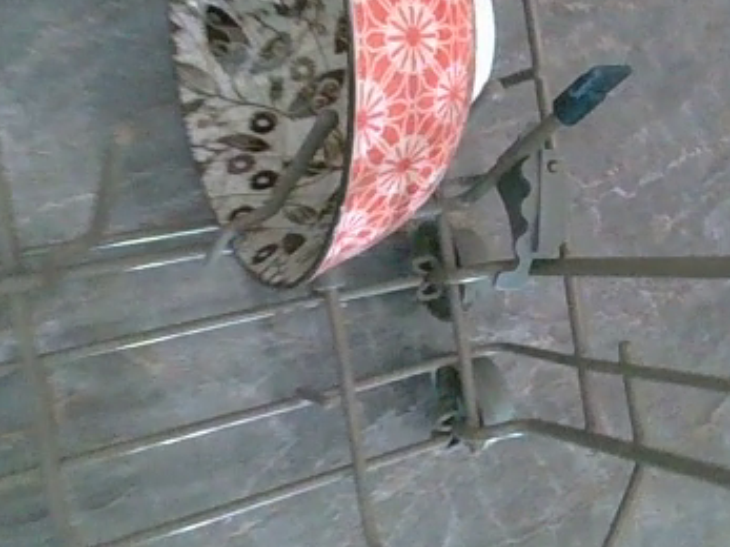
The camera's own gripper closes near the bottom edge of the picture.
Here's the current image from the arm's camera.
Do you need to move left to be aligned with the dish rack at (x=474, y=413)?
=> no
How far is the dish rack in front of your fingers, counting only the direction they point (mm)?
=> 154 millimeters
